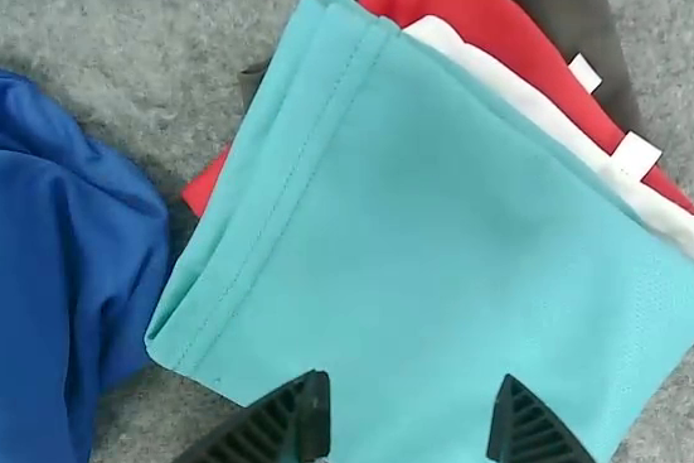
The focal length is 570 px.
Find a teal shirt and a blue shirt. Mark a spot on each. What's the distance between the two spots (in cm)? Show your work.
Teal shirt: at (459, 273), depth ~ 18.8 cm
Blue shirt: at (44, 283), depth ~ 19.6 cm
Gap across the image ~ 14.2 cm
Depth gap = 19.6 - 18.8 = 0.8 cm
Distance = sqrt(gap across the image**2 + depth gap**2) = sqrt(14.2**2 + 0.8**2) = 14.2 cm
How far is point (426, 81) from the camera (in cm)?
16.7
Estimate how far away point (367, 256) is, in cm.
19.0
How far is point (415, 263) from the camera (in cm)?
18.8
